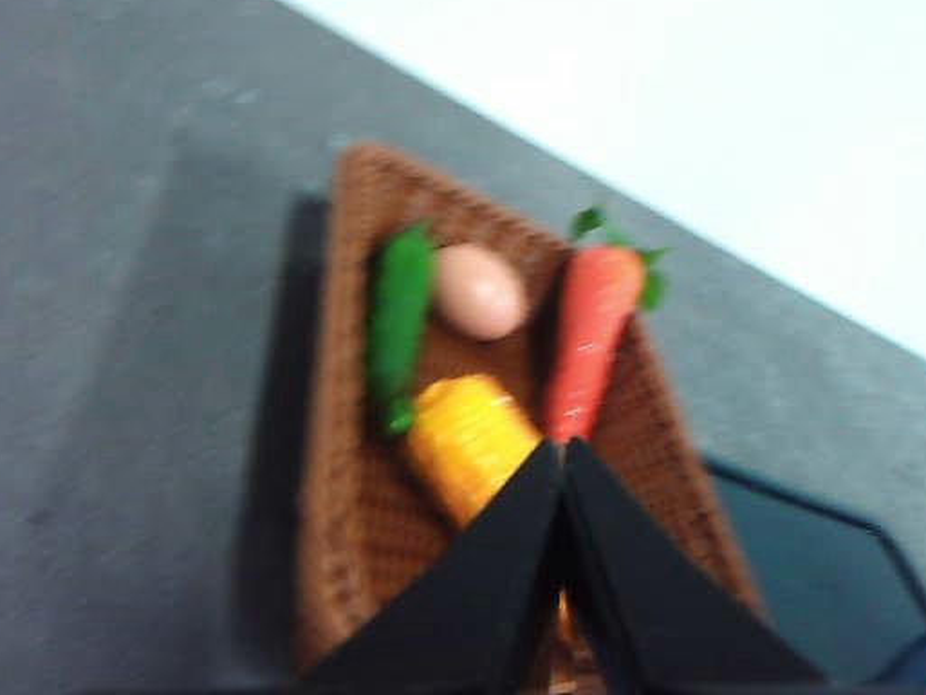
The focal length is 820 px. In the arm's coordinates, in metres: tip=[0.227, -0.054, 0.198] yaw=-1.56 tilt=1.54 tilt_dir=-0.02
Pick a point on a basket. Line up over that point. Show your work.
Basket: pixel (342, 425)
Going straight down, the gripper lands: below the picture
Gap right in the picture ≈ -0.018 m
Gap up in the picture ≈ 0.124 m
Picture right, in the arm's axes = (cos(yaw), sin(yaw)) = (cos(-1.56), sin(-1.56)) = (0.011, -1.000)
Picture up, in the arm's axes = (-sin(yaw), cos(yaw)) = (1.000, 0.011)
Move = gap right * picture right + gap up * picture up = -0.018 * (0.011, -1.000) + 0.124 * (1.000, 0.011) = (0.124, 0.019) m
Goal = tip + move = (0.227, -0.054) + (0.124, 0.019) = (0.351, -0.035) m
Distance to move = sqrt(0.124^2 + 0.019^2) = 0.125 m
Lined up before moving (within 0.02 m)? 0.125 >= 0.02, so no
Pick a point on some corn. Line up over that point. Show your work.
Corn: pixel (464, 443)
Going straight down, the gripper lands: below the picture
Gap right in the picture ≈ 0.031 m
Gap up in the picture ≈ 0.168 m
Picture right, in the arm's axes = (cos(yaw), sin(yaw)) = (cos(-1.56), sin(-1.56)) = (0.011, -1.000)
Picture up, in the arm's axes = (-sin(yaw), cos(yaw)) = (1.000, 0.011)
Move = gap right * picture right + gap up * picture up = 0.031 * (0.011, -1.000) + 0.168 * (1.000, 0.011) = (0.168, -0.029) m
Goal = tip + move = (0.227, -0.054) + (0.168, -0.029) = (0.395, -0.083) m
Distance to move = sqrt(0.168^2 + (-0.029)^2) = 0.170 m
Lined up before moving (within 0.02 m)? 0.170 >= 0.02, so no
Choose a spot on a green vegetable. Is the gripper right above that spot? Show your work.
Green vegetable: pixel (399, 316)
Going straight down, the gripper lands: below the picture
Gap right in the picture ≈ -0.009 m
Gap up in the picture ≈ 0.248 m
Picture right, in the arm's axes = (cos(yaw), sin(yaw)) = (cos(-1.56), sin(-1.56)) = (0.011, -1.000)
Picture up, in the arm's axes = (-sin(yaw), cos(yaw)) = (1.000, 0.011)
Move = gap right * picture right + gap up * picture up = -0.009 * (0.011, -1.000) + 0.248 * (1.000, 0.011) = (0.248, 0.012) m
Goal = tip + move = (0.227, -0.054) + (0.248, 0.012) = (0.475, -0.042) m
Distance to move = sqrt(0.248^2 + 0.012^2) = 0.248 m
Lined up (within 0.02 m)? 0.248 >= 0.02, so no
